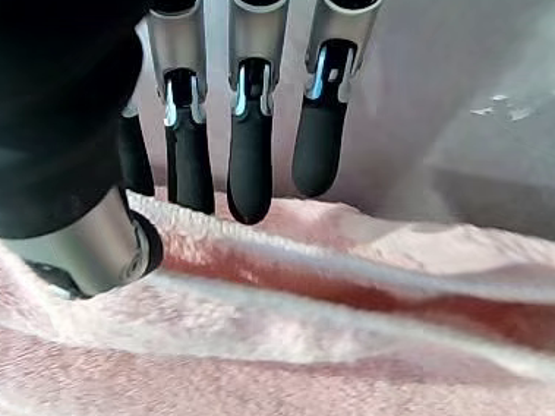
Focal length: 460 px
<question>Who is nearer to the camera, the spot at pixel (176, 12) or the spot at pixel (129, 41)? Answer in a sentence.</question>
<answer>I'd say the spot at pixel (129, 41).</answer>
<question>Could you estimate how far the spot at pixel (267, 82) is from the camera in centimeters? Answer in a sentence.</question>
<answer>That's 14.5cm.</answer>
<question>In this picture, how far from the camera is the spot at pixel (53, 138) in centimeters? Answer in a sentence.</question>
<answer>That's 5.9cm.</answer>
